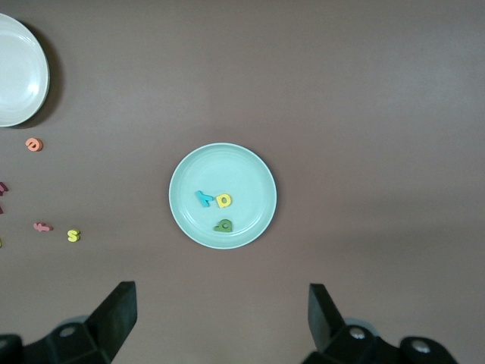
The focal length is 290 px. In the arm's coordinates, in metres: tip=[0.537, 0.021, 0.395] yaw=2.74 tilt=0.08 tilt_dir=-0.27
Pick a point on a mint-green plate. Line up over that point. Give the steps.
Mint-green plate: at (217, 168)
Where the gripper would land: (252, 188)
Offset right in the image ~ -0.064 m
Offset up in the image ~ 0.038 m
Image right, in the arm's axes = (cos(yaw), sin(yaw)) = (cos(2.74), sin(2.74)) = (-0.920, 0.391)
Image up, in the arm's axes = (-sin(yaw), cos(yaw)) = (-0.391, -0.920)
Move = offset right * image right + offset up * image up = -0.064 * (-0.920, 0.391) + 0.038 * (-0.391, -0.920) = (0.044, -0.060) m
Target = tip + move = (0.537, 0.021) + (0.044, -0.060) = (0.581, -0.039) m
Length of the move = sqrt(0.044**2 + (-0.060)**2) = 0.074 m
Already lined up (within 0.02 m)? 0.074 >= 0.02, so no
